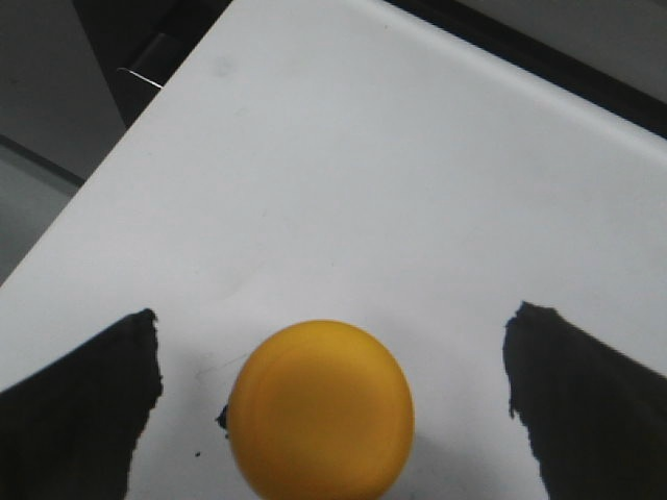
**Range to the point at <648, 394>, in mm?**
73 millimeters

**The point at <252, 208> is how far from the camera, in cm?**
20 centimeters

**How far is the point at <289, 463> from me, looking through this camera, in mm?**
99 millimeters

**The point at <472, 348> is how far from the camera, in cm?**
19 centimeters

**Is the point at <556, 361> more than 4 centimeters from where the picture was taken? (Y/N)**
Y

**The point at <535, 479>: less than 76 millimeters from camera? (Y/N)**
N

